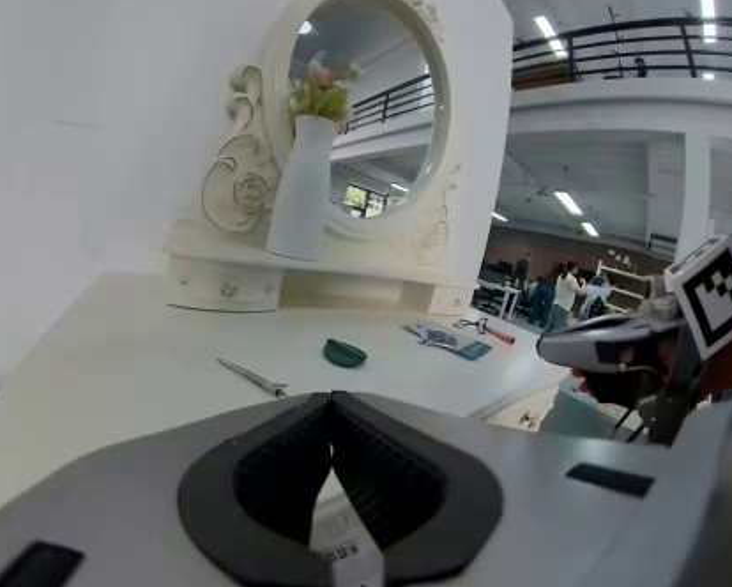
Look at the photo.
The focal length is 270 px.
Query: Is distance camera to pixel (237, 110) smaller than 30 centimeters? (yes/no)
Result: No
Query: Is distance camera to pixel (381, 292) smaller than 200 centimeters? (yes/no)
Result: Yes
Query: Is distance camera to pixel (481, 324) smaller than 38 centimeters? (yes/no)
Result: No
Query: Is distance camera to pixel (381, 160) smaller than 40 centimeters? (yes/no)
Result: No
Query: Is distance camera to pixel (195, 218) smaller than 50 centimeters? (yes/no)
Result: Yes
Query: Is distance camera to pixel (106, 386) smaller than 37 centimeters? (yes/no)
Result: Yes
